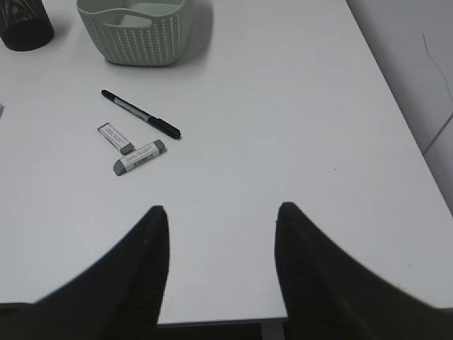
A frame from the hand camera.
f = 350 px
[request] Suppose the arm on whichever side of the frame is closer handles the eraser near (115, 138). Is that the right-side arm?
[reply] no
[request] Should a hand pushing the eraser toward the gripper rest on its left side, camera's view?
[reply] yes
